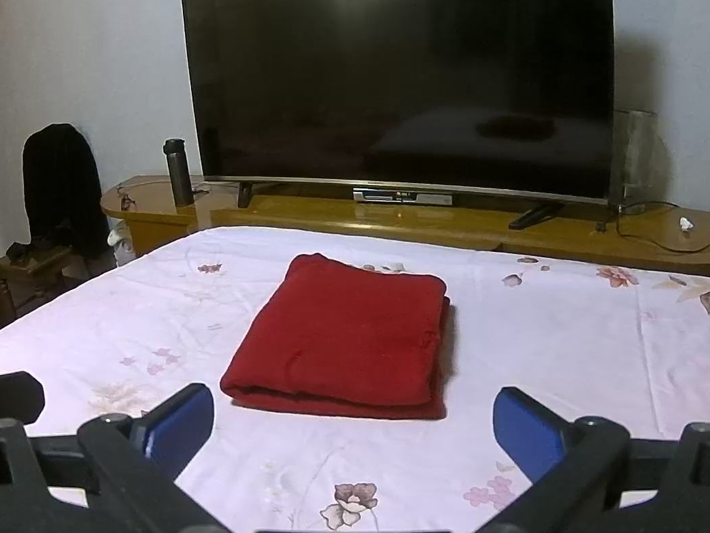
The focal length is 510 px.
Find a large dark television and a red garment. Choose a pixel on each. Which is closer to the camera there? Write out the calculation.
Large dark television: at (426, 52), depth ≈ 111.9 cm
Red garment: at (343, 341), depth ≈ 53.6 cm
Compare the depths: 53.6 < 111.9
Closer to the camera: red garment
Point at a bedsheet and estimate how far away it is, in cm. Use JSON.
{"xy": [600, 347], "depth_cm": 52.9}
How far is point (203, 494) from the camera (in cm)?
37.3
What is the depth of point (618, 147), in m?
1.148
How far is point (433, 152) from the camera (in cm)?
122.7
